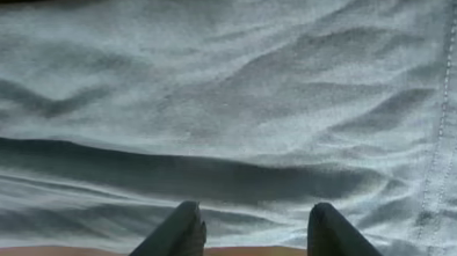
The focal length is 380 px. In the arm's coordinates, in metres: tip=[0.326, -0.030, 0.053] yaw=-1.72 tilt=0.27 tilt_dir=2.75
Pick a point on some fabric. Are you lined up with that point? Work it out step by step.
Fabric: at (266, 82)
Going straight down, the gripper lands at: (264, 85)
Error right in the image ≈ 0.001 m
Error up in the image ≈ 0.001 m
Image right, in the arm's axes = (cos(yaw), sin(yaw)) = (cos(-1.72), sin(-1.72)) = (-0.149, -0.989)
Image up, in the arm's axes = (-sin(yaw), cos(yaw)) = (0.989, -0.149)
Move = error right · image right + error up · image up = 0.001 · (-0.149, -0.989) + 0.001 · (0.989, -0.149) = (0.001, -0.001) m
Target = tip + move = (0.326, -0.030) + (0.001, -0.001) = (0.327, -0.031) m
Length of the move = √(0.001² + (-0.001)²) = 0.001 m
Lined up (within 0.02 m)? 0.001 < 0.02, so yes
